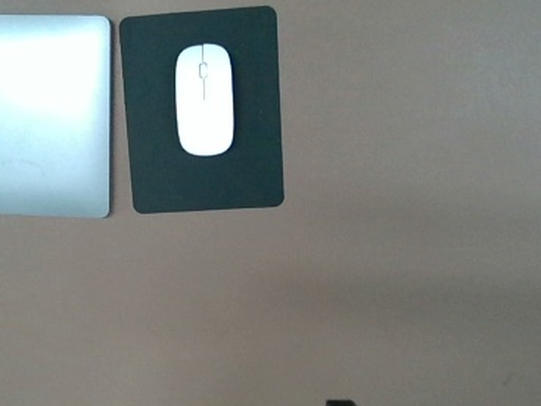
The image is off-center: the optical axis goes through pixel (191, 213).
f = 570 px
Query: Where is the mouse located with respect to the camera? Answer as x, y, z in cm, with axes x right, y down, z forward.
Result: (1.4, -14.6, 58.7)
